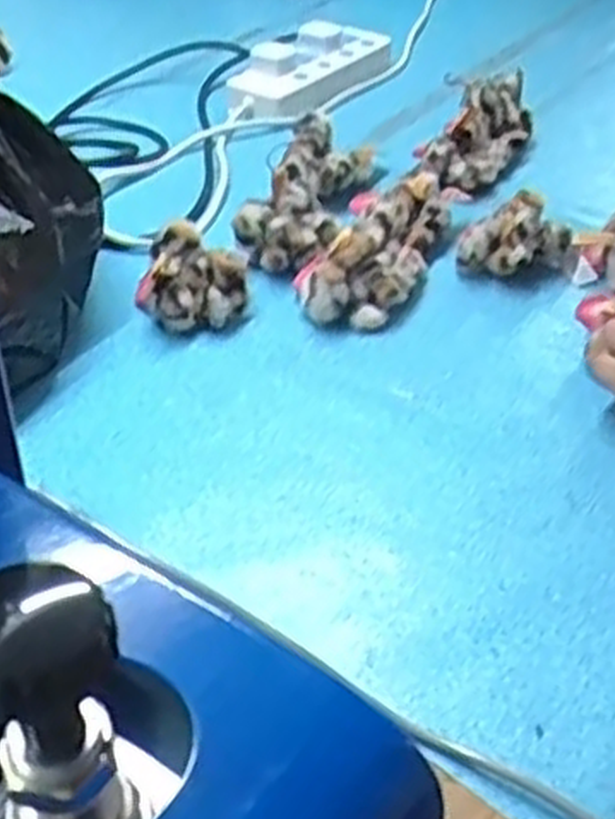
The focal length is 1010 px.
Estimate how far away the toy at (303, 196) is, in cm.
88.3
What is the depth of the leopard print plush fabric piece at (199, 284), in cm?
75.9
